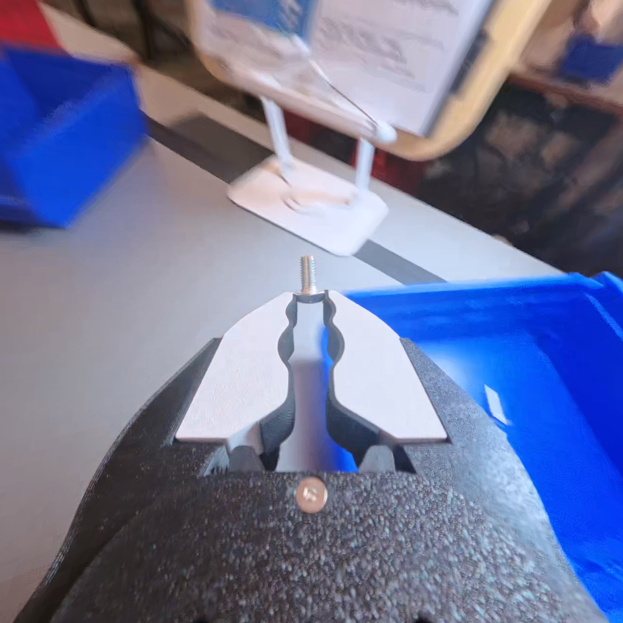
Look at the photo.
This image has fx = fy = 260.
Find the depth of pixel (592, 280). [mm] 264mm.
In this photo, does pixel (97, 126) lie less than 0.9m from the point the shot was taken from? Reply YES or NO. YES.
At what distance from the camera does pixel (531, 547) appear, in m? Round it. 0.05m.
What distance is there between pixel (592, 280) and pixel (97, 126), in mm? 637mm.
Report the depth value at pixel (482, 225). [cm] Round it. 156cm.
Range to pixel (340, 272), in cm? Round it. 36cm.
